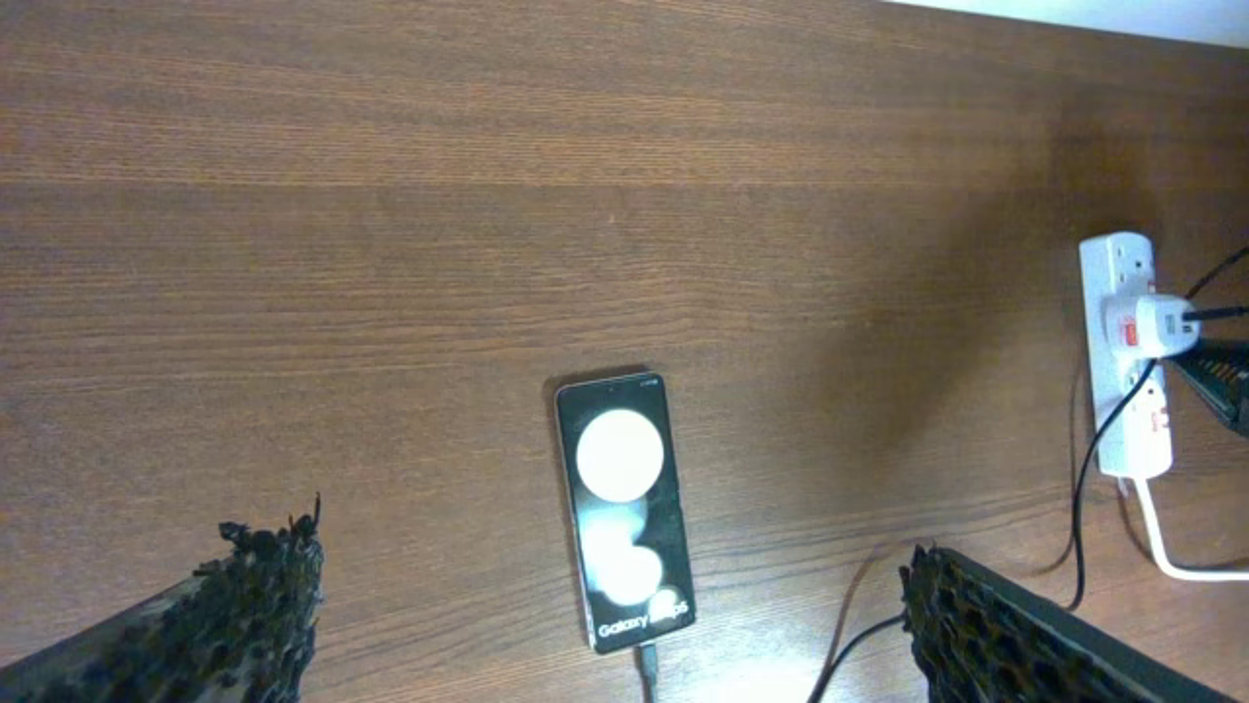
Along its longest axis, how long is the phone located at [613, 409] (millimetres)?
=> 164mm
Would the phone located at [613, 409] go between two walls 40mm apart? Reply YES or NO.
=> NO
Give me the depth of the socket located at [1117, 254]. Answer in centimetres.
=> 52.9cm
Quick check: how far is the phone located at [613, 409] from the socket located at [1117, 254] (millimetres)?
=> 459mm
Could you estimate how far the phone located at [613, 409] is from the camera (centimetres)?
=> 39.1cm
